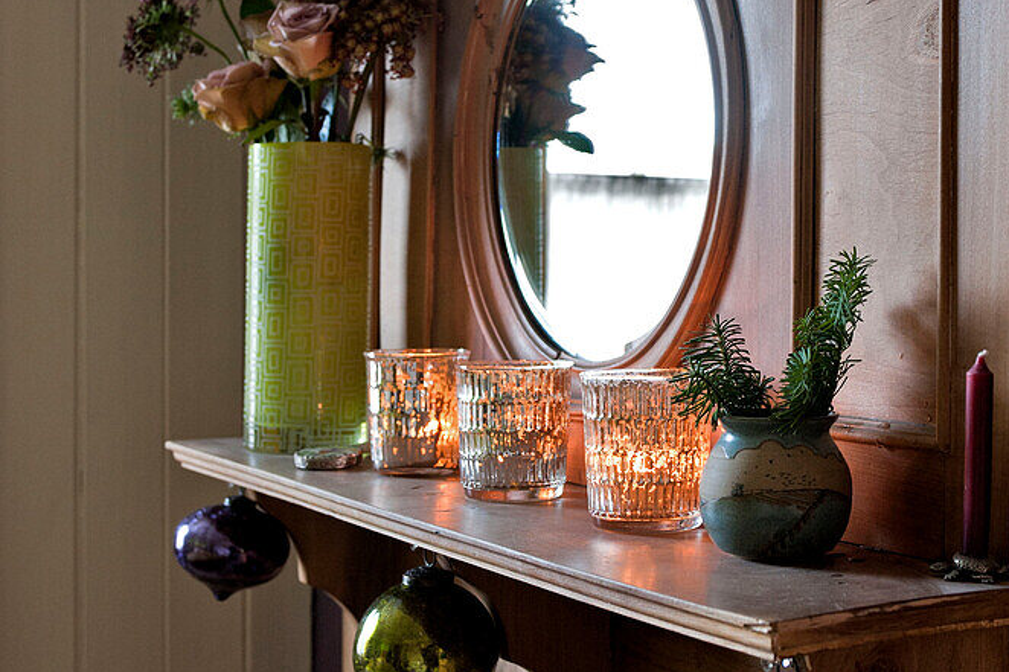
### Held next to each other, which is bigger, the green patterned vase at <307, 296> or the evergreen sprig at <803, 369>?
the green patterned vase

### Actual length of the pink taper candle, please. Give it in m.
approx. 0.12m

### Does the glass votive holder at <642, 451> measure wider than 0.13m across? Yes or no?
no

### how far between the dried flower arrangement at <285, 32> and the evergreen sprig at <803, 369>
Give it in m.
approx. 0.67m

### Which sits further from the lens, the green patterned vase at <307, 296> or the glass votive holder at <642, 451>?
the green patterned vase

